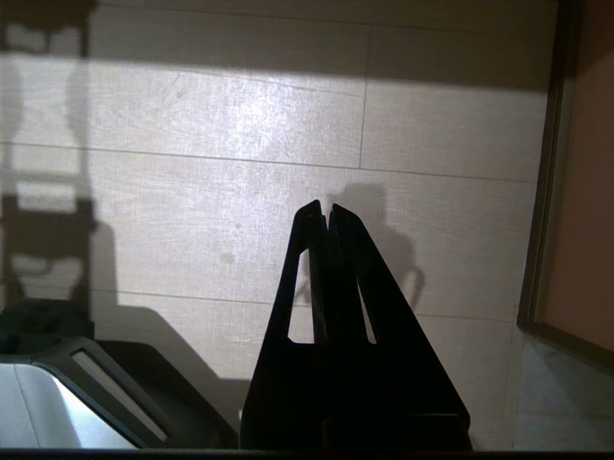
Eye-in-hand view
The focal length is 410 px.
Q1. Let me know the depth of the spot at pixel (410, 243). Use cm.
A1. 58.3 centimetres

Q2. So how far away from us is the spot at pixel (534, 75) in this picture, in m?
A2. 0.576 metres

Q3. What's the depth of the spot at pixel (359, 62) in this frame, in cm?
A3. 57.0 centimetres

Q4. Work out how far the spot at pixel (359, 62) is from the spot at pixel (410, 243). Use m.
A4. 0.259 metres

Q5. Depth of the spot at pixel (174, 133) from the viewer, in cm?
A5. 56.9 centimetres

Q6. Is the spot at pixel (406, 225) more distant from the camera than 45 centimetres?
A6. Yes

